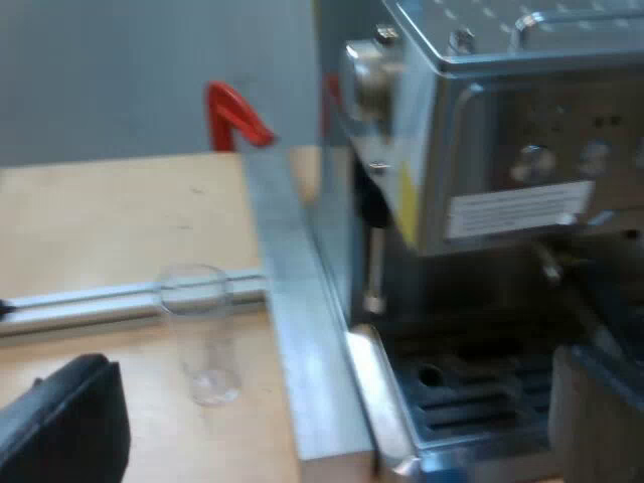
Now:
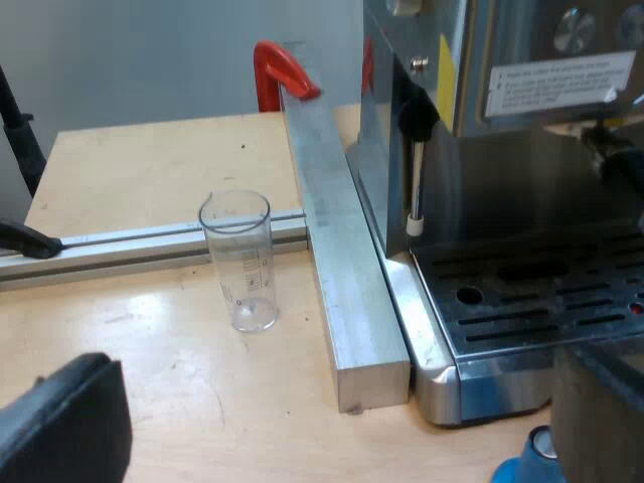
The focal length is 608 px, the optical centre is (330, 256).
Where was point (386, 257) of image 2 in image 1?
[348, 328]
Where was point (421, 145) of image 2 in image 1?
[380, 231]
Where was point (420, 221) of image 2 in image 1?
[381, 300]
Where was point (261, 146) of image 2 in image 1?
[219, 193]
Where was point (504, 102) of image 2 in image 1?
[465, 226]
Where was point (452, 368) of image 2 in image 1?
[415, 460]
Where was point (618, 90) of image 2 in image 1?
[575, 214]
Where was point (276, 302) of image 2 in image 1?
[235, 372]
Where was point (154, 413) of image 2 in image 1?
out of view
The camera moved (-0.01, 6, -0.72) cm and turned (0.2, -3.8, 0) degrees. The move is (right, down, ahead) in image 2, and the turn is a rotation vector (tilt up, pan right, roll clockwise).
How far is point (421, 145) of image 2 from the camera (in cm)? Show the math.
Same point in image 1: (380, 231)
Lens distortion: small
Without the rotation = (380, 231) rotated by (-0.2, 3.8, 0) degrees = (421, 233)
Parallax in y = 233 - 145 = 88 px
Pixels from centre = 233 - 256 = -23 px
Depth = (focal length * move down - pixels from centre * move ahead) / parallax = (608 * 6 - (-23) * (-0.72)) / 88 = (3648 - 16.56) / 88 = 3631.44 / 88 = 41.3 cm
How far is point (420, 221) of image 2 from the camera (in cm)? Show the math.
Same point in image 1: (381, 300)
Lens distortion: small
Without the rotation = (381, 300) rotated by (-0.2, 3.8, 0) degrees = (422, 302)
Parallax in y = 302 - 221 = 81 px
Pixels from centre = 302 - 256 = 46 px
Depth = (focal length * move down - pixels from centre * move ahead) / parallax = (608 * 6 - 46 * (-0.72)) / 81 = (3648 - (-33.12)) / 81 = 3681.12 / 81 = 45.4 cm
